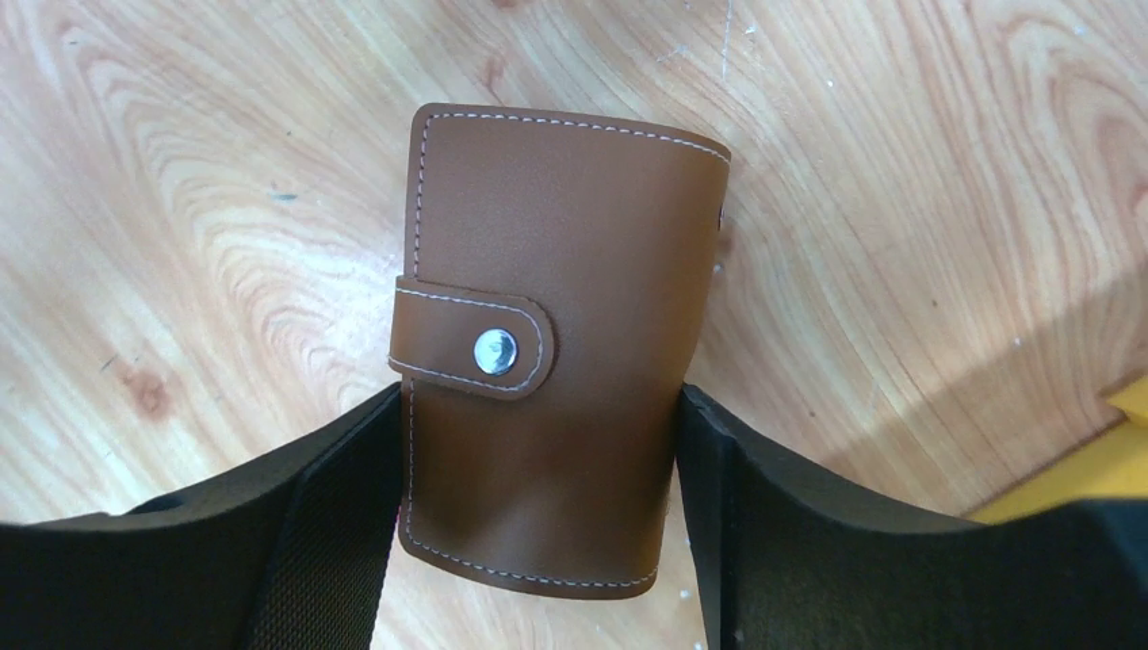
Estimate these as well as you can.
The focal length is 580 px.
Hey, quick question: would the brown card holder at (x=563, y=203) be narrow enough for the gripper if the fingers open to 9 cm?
yes

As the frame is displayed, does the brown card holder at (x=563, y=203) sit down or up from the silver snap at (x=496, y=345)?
up

